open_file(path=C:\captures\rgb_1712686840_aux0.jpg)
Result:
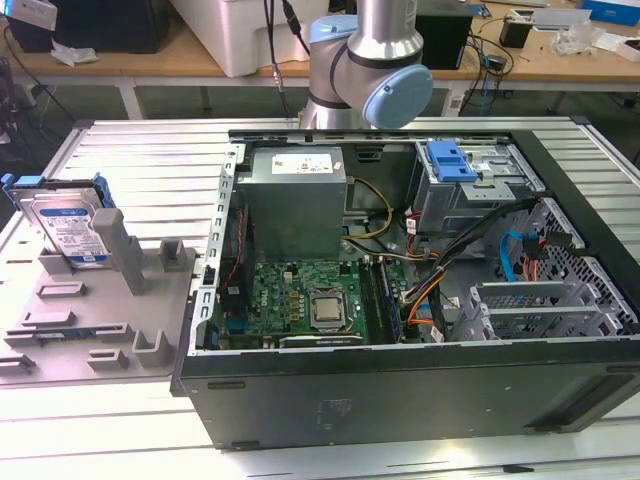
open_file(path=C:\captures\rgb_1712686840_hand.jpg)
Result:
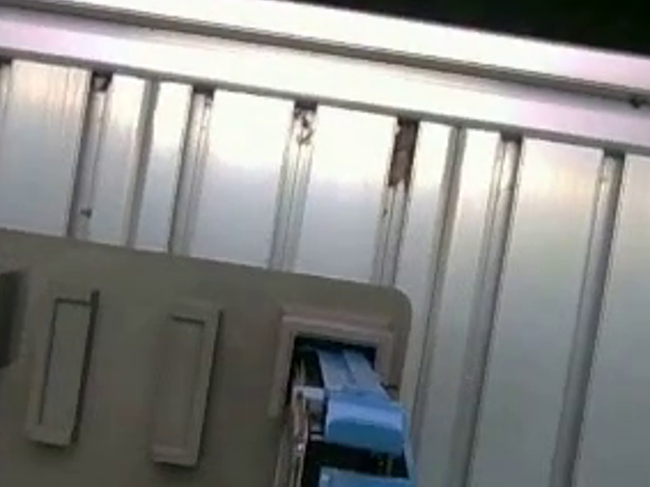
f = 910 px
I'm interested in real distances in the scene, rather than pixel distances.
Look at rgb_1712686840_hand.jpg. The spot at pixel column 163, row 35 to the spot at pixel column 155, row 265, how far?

90 mm

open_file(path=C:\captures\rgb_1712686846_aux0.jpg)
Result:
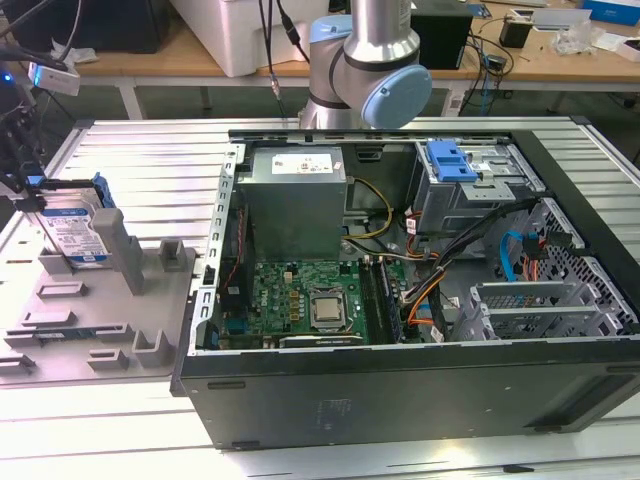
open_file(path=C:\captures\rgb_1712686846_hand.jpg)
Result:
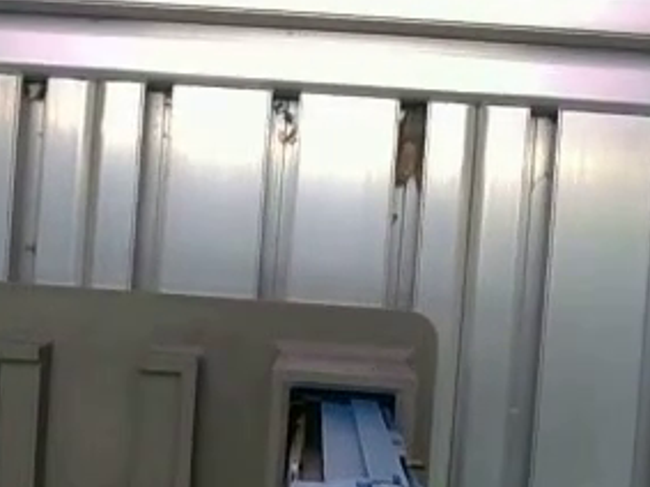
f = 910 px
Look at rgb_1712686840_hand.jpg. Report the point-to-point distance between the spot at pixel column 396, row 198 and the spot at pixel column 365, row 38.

63 mm

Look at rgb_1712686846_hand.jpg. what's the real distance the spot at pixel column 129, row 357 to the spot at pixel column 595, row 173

154 mm

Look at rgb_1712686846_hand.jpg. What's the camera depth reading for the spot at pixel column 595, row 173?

285 mm

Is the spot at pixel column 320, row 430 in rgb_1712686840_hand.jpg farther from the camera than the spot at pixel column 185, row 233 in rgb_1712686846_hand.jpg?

no

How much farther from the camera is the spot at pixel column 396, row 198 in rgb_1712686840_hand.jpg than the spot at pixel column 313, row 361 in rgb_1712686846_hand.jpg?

111 mm

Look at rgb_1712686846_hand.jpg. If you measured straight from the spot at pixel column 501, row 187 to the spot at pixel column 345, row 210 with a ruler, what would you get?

49 mm

